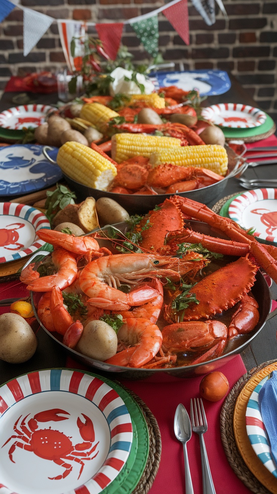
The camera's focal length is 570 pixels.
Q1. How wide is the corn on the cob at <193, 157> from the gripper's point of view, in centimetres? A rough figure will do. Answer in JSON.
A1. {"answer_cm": 4}

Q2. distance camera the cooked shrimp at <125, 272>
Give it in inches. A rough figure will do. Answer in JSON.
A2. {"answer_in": 38}

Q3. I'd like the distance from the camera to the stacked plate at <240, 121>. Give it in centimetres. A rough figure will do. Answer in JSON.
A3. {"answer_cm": 158}

